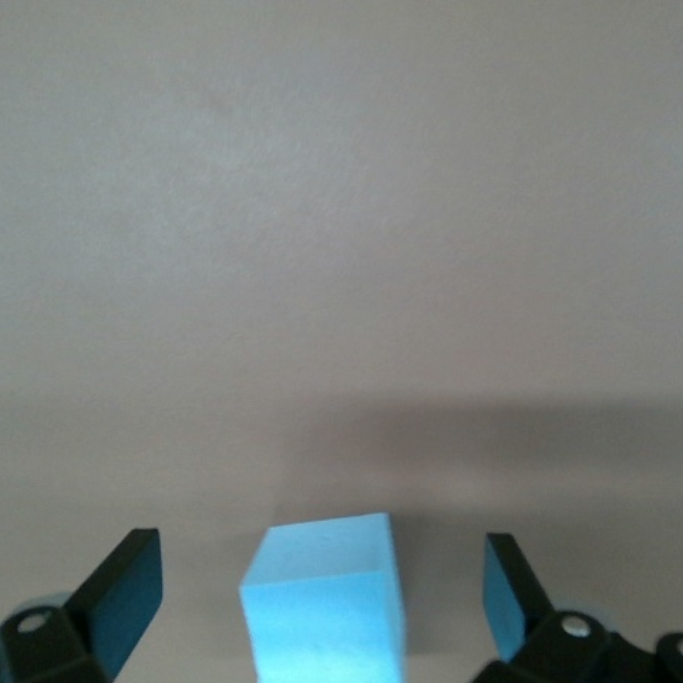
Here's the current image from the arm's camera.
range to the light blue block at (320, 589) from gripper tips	7.2 cm
